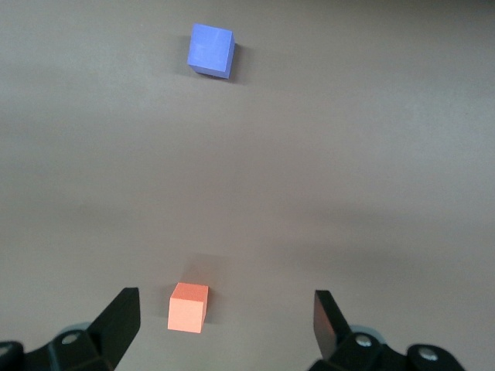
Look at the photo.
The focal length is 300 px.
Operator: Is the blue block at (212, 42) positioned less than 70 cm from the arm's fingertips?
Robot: Yep.
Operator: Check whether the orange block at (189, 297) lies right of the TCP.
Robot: Nope.
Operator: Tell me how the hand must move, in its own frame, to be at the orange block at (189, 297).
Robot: 9.3 cm left, 18.2 cm down and 35.4 cm forward.
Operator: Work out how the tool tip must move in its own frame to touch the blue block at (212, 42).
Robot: 4.2 cm left, 24.1 cm up and 31.4 cm forward.
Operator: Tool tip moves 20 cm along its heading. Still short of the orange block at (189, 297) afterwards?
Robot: Yep.
